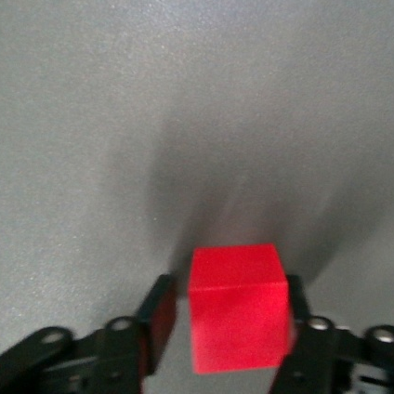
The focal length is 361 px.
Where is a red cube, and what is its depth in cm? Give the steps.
Position in the image: (238, 305)
Edges: (235, 245), (243, 370)
Size in the image = sqrt((243 - 235)^2 + (370 - 245)^2) = 125 px
Real size ≈ 4.6 cm
Distance from the camera = focal length * real size / size in the image = 361 * 4.6 / 125 = 13.3 cm
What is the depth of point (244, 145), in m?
0.15
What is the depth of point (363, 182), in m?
0.15
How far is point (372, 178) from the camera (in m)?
0.15
